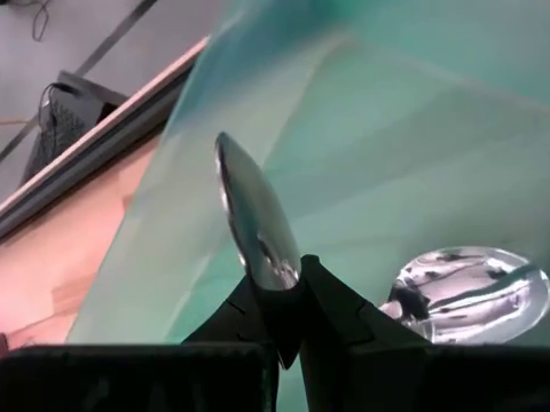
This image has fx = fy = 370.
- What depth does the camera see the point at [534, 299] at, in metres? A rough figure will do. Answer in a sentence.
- From the lens, the point at [534, 299] is about 0.13 m away.
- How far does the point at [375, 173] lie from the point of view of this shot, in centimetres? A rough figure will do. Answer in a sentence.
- The distance between the lens and the point at [375, 173] is 17 cm.
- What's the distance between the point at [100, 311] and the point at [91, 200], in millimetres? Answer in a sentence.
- In the real scene, the point at [100, 311] and the point at [91, 200] are separated by 89 mm, point to point.
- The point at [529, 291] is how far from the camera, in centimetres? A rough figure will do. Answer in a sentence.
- From the viewpoint of this photo, the point at [529, 291] is 13 cm away.
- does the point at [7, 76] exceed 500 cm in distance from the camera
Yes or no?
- No
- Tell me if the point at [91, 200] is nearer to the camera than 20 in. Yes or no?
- Yes
